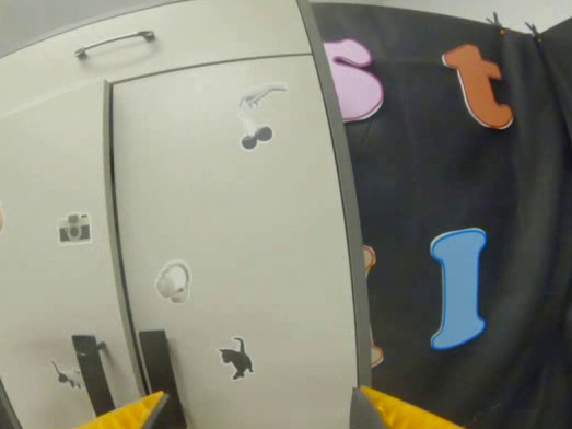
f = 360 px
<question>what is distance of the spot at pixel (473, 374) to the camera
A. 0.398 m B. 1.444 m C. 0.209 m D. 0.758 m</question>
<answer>D. 0.758 m</answer>
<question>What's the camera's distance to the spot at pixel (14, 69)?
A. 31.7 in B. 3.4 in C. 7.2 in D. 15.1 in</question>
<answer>D. 15.1 in</answer>
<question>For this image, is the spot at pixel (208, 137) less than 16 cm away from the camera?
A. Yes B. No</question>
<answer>B. No</answer>
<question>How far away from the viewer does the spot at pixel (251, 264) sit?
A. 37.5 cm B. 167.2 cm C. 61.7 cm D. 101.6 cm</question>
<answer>A. 37.5 cm</answer>
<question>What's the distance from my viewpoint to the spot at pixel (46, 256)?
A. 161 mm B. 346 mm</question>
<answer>B. 346 mm</answer>
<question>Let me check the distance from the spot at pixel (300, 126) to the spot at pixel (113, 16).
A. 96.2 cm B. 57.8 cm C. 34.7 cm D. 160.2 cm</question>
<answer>C. 34.7 cm</answer>
